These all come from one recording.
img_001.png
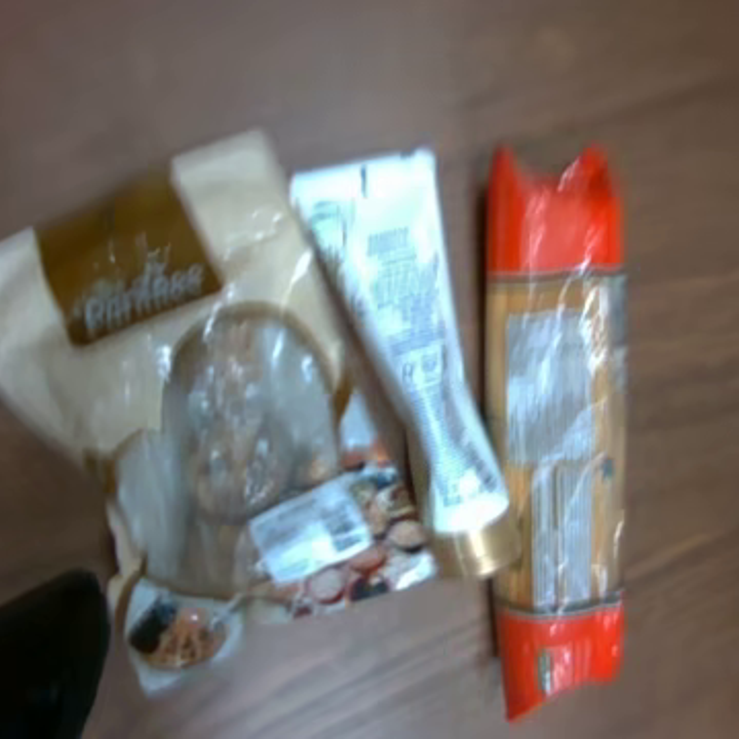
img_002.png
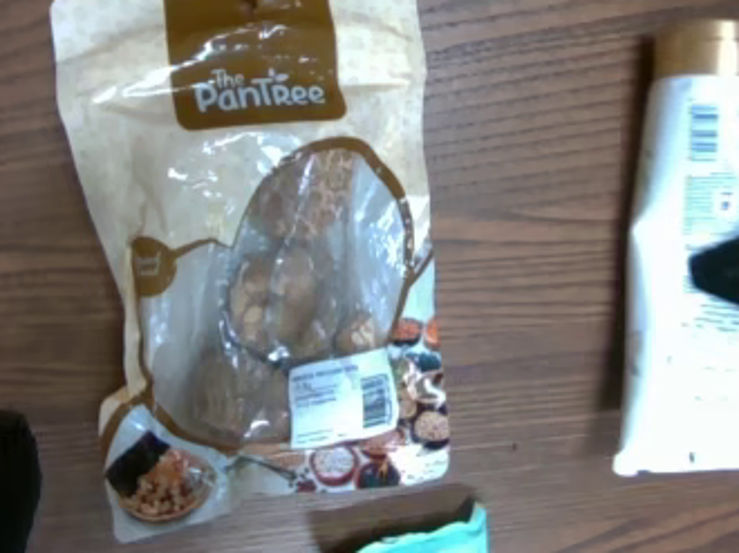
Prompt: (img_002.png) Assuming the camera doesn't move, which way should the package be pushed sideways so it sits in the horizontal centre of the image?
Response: right

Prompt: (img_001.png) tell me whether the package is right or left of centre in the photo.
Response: right

